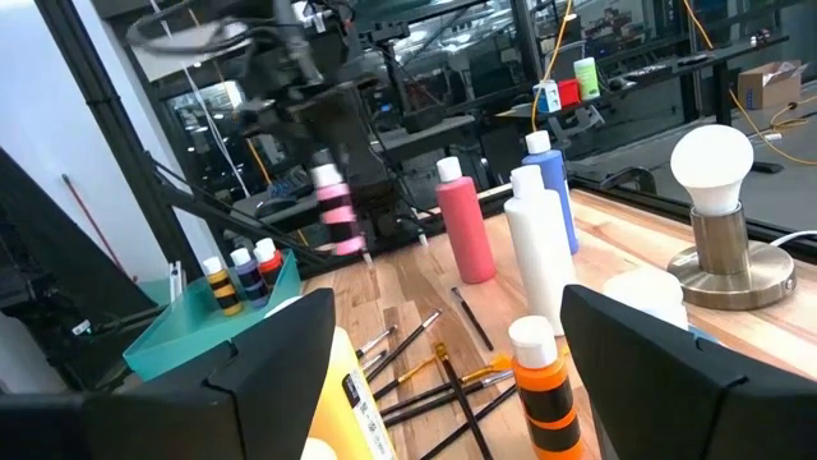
Input: To center the orange-and-black striped bottle @ column 540, row 366 on the gripper's axis, what sideways and vertical motion is required?
Output: 0.063 metres right, 0.108 metres down
Input: Relative to the hand, does the dark blue bottle @ column 540, row 155 fall on the left or right?
Output: Right
Input: whats the distance to the pink bottle @ column 457, row 199 from the gripper fingers
Output: 0.412 metres
